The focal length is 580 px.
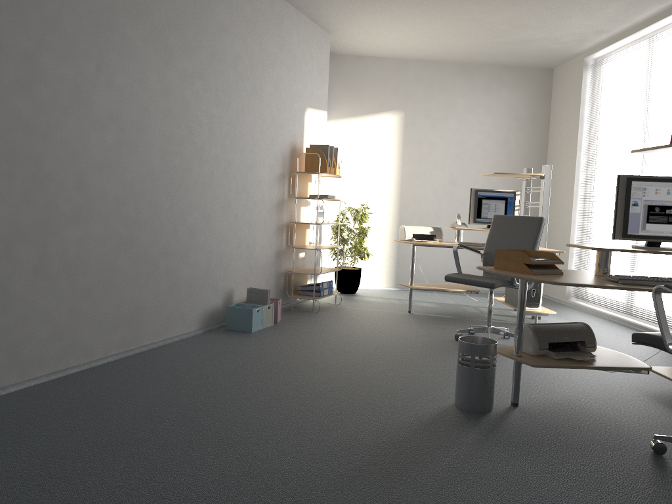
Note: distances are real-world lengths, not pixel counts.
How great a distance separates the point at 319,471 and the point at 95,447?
3.11 feet

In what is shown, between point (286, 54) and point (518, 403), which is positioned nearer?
point (518, 403)

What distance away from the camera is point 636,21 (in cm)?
570

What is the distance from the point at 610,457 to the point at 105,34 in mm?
3557

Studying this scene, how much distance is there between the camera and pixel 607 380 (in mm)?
3808

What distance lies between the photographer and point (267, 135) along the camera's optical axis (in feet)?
17.8

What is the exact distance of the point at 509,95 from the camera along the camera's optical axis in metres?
7.63

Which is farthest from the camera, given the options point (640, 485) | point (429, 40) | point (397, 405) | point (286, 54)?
point (429, 40)

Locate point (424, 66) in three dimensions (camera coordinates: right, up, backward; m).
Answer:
(1.14, 2.39, -7.51)

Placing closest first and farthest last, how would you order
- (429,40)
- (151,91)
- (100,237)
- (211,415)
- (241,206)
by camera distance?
(211,415), (100,237), (151,91), (241,206), (429,40)

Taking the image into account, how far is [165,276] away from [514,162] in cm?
521

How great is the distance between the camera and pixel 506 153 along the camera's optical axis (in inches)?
303

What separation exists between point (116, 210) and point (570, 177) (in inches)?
215

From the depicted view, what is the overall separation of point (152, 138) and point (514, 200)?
375 centimetres

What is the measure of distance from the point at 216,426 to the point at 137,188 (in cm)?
185

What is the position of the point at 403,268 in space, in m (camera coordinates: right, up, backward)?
(0.90, -0.22, -7.70)

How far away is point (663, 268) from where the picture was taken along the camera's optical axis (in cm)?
537

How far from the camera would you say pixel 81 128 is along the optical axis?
3400mm

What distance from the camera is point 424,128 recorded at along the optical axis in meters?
7.57

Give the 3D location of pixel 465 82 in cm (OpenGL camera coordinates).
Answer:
(169, 221, -757)

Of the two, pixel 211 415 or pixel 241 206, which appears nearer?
pixel 211 415

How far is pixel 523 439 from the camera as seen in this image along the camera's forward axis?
2.74 metres

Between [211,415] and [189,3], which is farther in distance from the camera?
[189,3]
